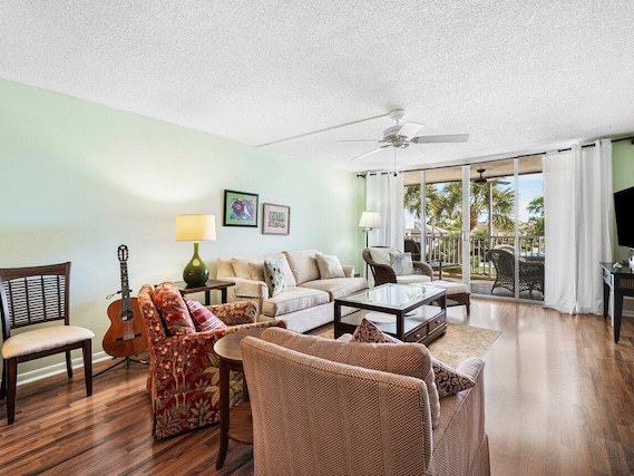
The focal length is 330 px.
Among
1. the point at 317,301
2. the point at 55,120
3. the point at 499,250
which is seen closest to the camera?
the point at 55,120

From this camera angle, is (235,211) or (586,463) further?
(235,211)

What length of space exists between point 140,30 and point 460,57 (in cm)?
204

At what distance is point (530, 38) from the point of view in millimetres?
2022

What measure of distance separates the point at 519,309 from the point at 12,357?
538cm

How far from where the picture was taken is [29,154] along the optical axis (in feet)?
8.60

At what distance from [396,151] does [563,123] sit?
1.93 m

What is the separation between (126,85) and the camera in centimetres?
264

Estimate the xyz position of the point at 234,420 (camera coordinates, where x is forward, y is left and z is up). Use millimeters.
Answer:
(1726, 428, -952)

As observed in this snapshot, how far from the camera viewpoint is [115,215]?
3.13 m

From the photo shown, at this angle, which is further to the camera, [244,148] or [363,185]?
[363,185]

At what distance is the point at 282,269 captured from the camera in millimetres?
4041

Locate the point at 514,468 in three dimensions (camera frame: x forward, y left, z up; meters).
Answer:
(1.59, -0.95, -1.11)

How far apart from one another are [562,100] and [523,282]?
3.05 metres

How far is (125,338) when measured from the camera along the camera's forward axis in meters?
2.78

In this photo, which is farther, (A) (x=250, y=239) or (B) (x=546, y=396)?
(A) (x=250, y=239)

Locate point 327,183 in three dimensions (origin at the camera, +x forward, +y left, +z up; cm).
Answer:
(576, -18, 95)

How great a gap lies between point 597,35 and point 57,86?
382 centimetres

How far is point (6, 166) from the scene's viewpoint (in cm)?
252

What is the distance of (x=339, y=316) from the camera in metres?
3.18

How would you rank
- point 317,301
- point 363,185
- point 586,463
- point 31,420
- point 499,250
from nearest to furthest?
point 586,463 < point 31,420 < point 317,301 < point 499,250 < point 363,185

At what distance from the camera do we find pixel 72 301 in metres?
2.84

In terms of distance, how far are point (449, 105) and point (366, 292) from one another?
2.06 meters
